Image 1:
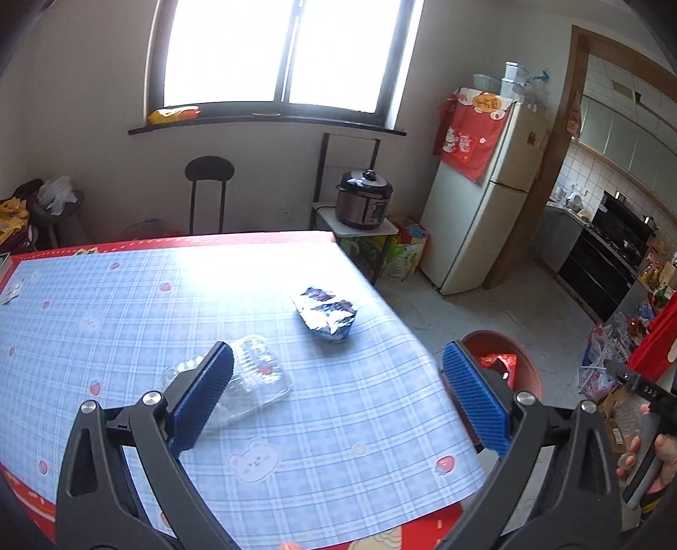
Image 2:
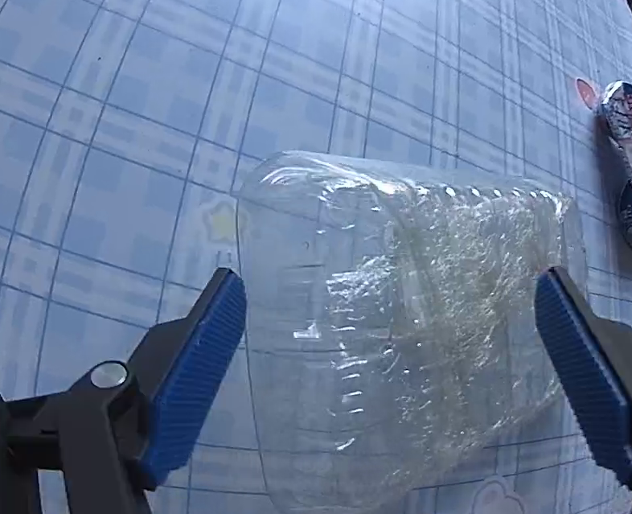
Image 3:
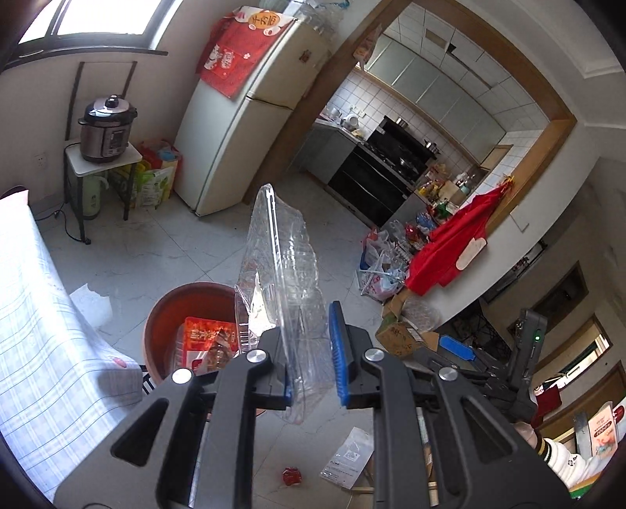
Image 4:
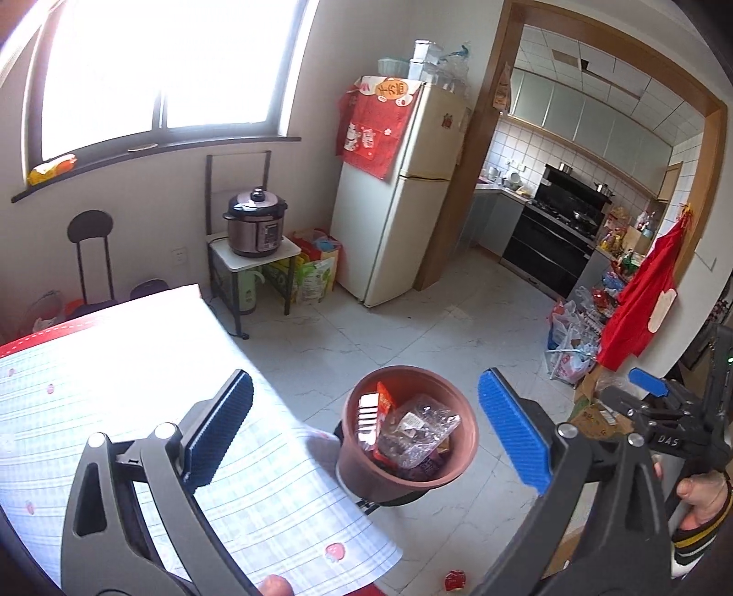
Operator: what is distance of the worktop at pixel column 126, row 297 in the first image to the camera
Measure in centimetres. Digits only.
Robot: 39.4
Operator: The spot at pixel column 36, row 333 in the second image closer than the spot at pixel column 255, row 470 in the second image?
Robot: yep
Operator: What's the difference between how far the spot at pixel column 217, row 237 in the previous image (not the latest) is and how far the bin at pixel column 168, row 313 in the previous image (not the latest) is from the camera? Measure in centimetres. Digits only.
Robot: 113.4
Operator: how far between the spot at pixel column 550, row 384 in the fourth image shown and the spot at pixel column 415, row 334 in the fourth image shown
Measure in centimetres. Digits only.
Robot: 106.3
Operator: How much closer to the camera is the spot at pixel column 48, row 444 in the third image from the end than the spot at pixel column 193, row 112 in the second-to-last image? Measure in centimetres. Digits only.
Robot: 110.4
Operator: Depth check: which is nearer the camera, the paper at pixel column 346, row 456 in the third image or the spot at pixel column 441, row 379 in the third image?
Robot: spot at pixel column 441, row 379 in the third image
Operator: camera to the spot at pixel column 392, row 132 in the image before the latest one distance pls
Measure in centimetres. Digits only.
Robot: 287.0
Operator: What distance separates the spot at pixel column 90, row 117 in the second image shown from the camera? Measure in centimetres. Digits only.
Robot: 14.7
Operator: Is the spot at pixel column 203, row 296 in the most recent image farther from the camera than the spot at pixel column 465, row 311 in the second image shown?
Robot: yep
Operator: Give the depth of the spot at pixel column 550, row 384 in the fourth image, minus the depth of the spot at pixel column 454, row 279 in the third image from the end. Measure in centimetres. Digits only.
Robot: 143.0
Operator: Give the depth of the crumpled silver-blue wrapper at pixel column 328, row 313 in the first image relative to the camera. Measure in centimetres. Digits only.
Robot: 44.1
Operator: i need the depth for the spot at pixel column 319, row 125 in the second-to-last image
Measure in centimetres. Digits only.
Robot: 217.3
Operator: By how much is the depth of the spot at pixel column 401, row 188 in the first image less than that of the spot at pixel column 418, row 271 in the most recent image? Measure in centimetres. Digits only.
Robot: 31.6
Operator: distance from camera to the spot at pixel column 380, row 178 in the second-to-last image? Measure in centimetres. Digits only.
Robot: 282.3
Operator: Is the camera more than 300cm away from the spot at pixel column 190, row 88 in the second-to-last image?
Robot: nope
